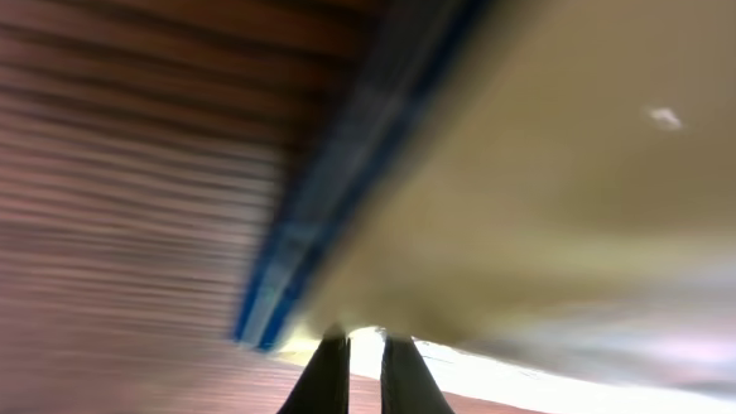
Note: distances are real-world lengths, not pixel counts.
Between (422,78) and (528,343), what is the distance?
3.40 inches

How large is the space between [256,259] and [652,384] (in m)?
0.14

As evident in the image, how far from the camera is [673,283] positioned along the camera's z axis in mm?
99

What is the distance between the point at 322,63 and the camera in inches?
2.38

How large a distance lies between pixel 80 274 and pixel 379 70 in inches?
3.13

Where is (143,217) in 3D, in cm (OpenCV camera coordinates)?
(-4.4, 0.2, 7.8)

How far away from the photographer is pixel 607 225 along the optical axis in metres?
0.09

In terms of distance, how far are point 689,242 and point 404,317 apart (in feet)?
0.21

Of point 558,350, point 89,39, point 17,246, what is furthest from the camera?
point 558,350

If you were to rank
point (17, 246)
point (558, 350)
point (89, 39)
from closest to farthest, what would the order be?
point (89, 39) → point (17, 246) → point (558, 350)

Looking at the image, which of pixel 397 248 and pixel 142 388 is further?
pixel 142 388

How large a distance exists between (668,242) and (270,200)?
8.5 cm

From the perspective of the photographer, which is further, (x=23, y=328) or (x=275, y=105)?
(x=23, y=328)

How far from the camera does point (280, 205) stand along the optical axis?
0.08 metres

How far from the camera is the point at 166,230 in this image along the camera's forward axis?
81 mm

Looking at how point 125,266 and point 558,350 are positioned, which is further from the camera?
point 558,350

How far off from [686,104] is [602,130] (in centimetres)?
1.3

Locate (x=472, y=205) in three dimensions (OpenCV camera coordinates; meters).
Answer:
(0.020, 0.000, 0.080)

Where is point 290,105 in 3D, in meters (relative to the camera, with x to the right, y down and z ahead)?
(-0.012, -0.016, 0.065)

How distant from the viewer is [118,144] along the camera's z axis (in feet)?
0.22

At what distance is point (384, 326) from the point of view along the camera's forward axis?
0.10 meters

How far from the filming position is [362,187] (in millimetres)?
75

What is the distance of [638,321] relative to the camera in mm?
110
